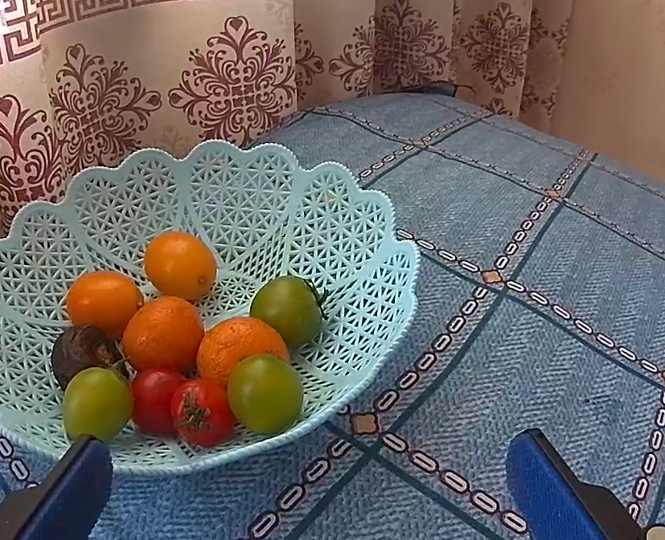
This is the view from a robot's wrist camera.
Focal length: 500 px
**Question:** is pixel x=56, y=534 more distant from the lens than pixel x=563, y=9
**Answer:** no

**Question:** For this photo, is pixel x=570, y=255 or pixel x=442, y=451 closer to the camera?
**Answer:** pixel x=442, y=451

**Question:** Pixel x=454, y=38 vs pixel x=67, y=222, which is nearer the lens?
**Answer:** pixel x=67, y=222

